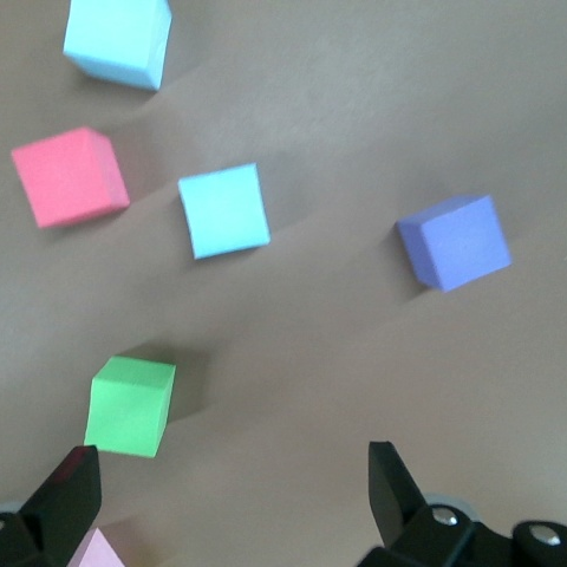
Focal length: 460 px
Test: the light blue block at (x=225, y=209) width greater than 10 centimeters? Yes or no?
No.
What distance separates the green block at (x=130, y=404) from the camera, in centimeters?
Its depth is about 37.4 centimeters.
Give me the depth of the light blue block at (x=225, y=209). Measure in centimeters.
That's 35.1 centimeters.
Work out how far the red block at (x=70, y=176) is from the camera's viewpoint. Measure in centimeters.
I'd estimate 34.1 centimeters.
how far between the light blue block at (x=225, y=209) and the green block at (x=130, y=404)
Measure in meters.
Looks like 0.176 meters.
